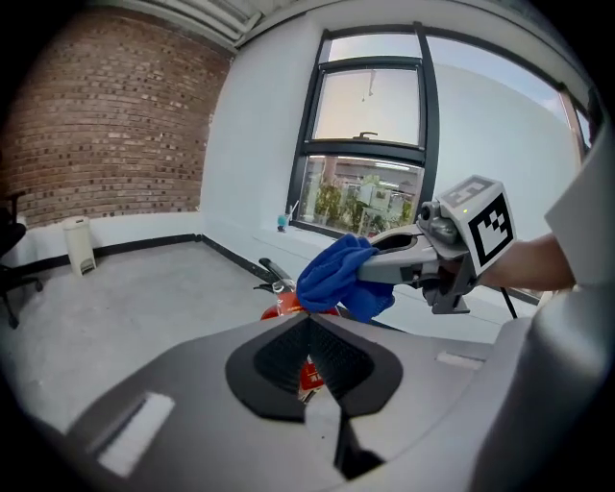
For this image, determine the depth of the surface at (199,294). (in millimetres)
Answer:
740 mm.
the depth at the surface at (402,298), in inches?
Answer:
24 in.
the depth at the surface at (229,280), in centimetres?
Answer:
96 cm.
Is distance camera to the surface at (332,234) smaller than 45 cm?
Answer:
Nope.
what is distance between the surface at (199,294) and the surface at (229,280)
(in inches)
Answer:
10 in.
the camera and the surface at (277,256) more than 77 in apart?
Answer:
Nope.
